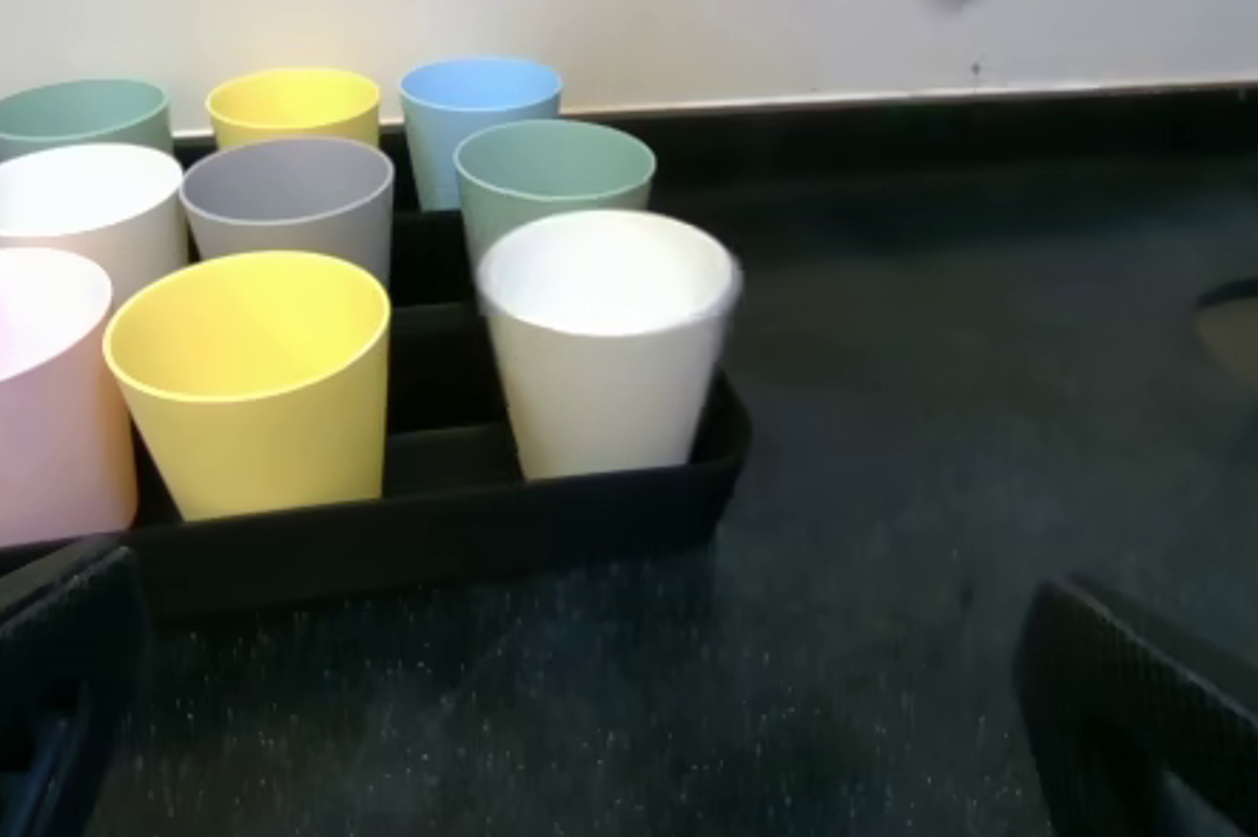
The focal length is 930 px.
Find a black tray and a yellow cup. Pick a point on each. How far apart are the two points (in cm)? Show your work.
Black tray: pixel (459, 525), depth ≈ 27.3 cm
Yellow cup: pixel (246, 345), depth ≈ 29.3 cm
Offset across the image ≈ 8.7 cm
Depth offset = 29.3 - 27.3 = 2.0 cm
Straight-line distance = √(offset across the image² + depth offset²) = √(8.7² + 2.0²) = 8.9 cm
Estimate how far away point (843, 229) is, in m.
0.500
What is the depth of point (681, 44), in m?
0.496
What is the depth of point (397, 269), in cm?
41.6
